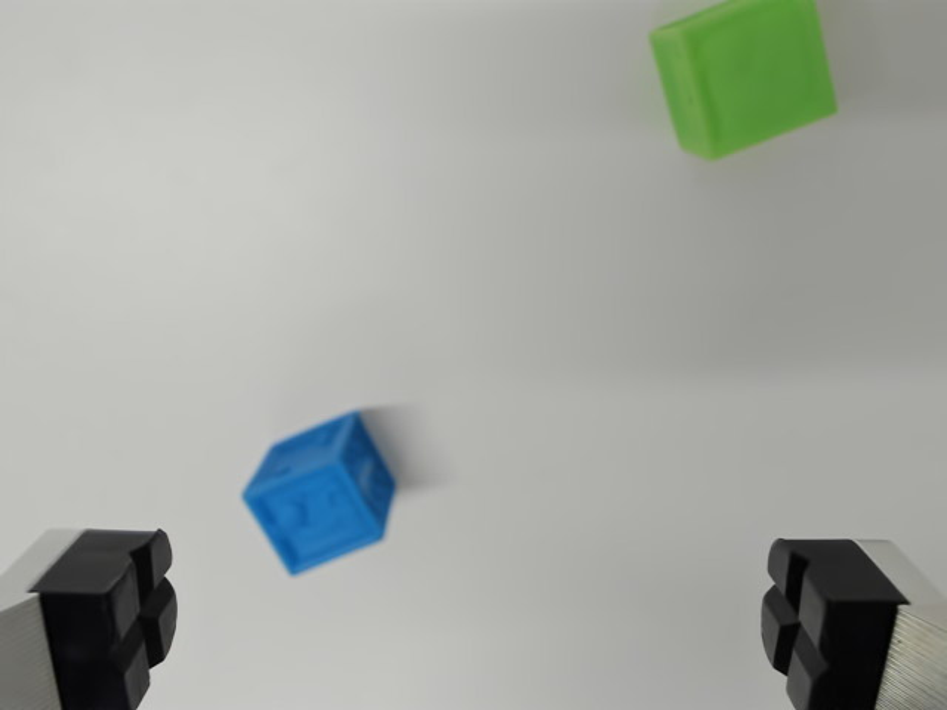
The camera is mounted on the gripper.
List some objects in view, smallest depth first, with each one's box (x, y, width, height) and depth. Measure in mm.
1. green cube: [651, 0, 185, 158]; 300 mm
2. blue cube: [244, 413, 151, 161]; 375 mm

